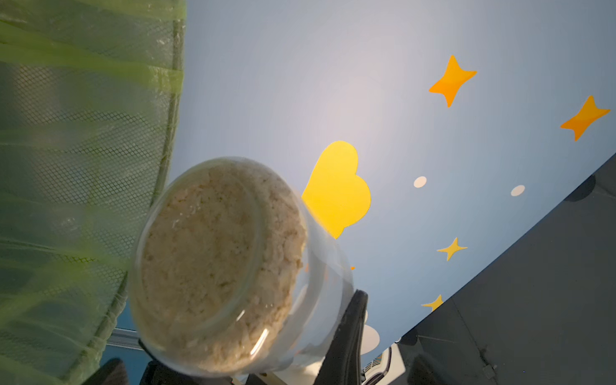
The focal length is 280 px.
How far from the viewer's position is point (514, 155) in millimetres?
506

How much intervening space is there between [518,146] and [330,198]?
0.984 feet

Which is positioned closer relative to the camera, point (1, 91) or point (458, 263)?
point (1, 91)

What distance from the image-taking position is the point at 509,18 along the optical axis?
1.268 feet

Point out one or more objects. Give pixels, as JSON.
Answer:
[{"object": "green bag", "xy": [3, 102]}, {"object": "oatmeal", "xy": [202, 263]}]

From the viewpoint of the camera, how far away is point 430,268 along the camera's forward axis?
0.653 m

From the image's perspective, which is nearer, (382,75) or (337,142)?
(382,75)

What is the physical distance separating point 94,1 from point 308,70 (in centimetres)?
26.0

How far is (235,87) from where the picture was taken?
0.382 m

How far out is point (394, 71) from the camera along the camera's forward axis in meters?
0.404

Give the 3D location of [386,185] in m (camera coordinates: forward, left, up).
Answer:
(0.512, -0.131, 0.009)

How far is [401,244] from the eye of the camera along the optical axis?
60.0 centimetres

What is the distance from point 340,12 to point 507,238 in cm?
52.4

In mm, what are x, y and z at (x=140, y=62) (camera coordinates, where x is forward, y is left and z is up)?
(203, 131, 94)

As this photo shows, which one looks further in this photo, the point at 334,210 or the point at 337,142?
the point at 334,210

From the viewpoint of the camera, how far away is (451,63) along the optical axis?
0.409 meters

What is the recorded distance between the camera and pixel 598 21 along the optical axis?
40.3 cm

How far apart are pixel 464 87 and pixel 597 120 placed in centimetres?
21.7
